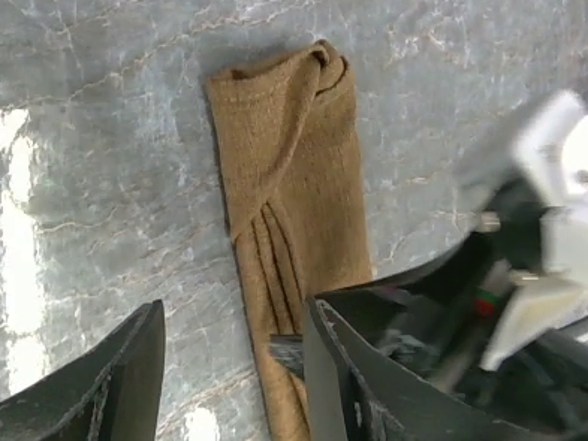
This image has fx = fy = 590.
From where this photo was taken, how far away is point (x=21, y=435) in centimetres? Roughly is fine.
6
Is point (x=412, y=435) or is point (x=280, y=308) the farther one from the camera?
point (x=280, y=308)
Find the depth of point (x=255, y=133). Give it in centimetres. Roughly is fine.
27
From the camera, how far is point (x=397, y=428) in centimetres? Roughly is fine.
7
